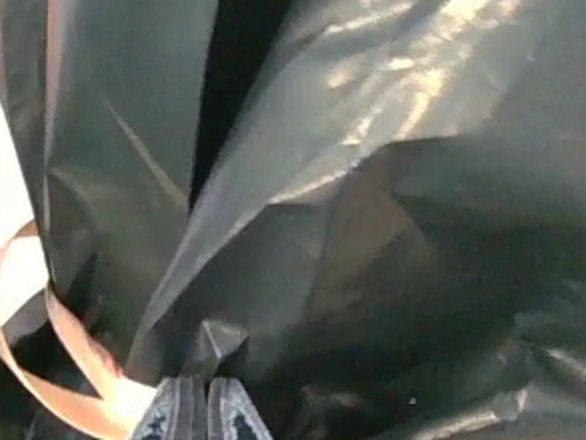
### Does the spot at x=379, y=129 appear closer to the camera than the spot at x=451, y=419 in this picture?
yes

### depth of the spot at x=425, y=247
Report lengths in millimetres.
approx. 137 millimeters

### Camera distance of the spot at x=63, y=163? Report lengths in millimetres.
approx. 147 millimeters

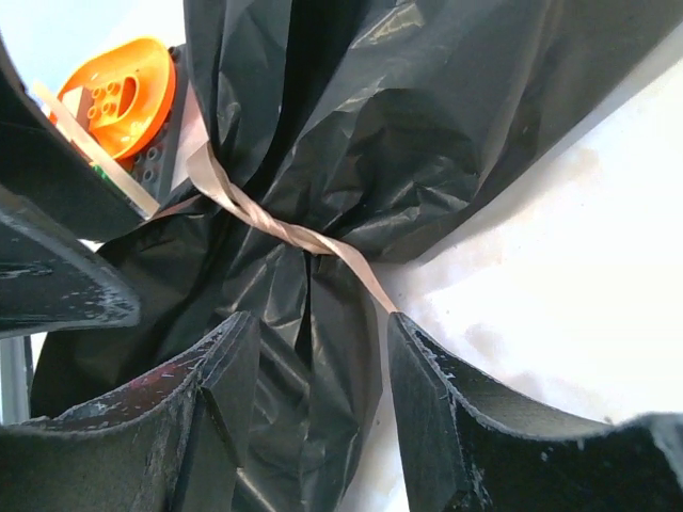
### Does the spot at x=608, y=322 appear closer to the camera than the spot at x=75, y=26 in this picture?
yes

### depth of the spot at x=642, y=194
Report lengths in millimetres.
approx. 174 millimeters

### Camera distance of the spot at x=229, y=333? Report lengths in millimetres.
approx. 119 millimeters

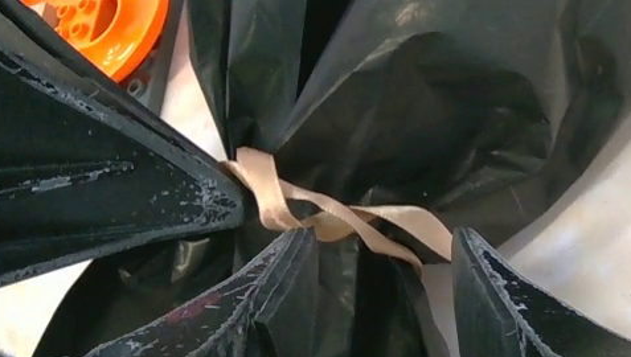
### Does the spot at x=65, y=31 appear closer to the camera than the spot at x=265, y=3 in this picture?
no

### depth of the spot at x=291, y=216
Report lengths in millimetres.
approx. 160 millimeters

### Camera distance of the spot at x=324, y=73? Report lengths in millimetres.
approx. 162 millimeters

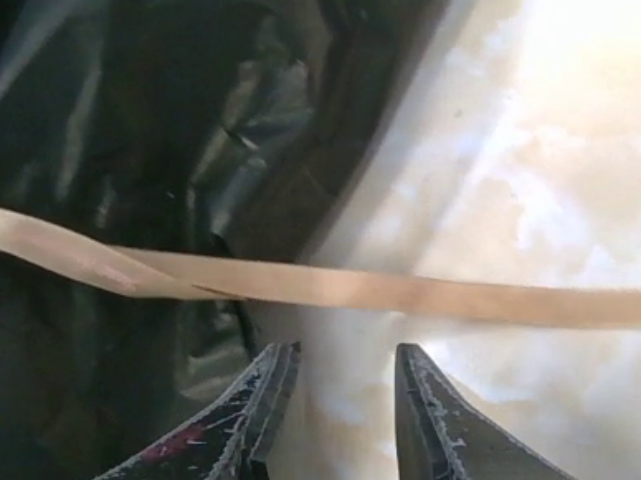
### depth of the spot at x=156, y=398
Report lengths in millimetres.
approx. 183 millimeters

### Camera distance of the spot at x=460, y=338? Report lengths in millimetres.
approx. 197 millimeters

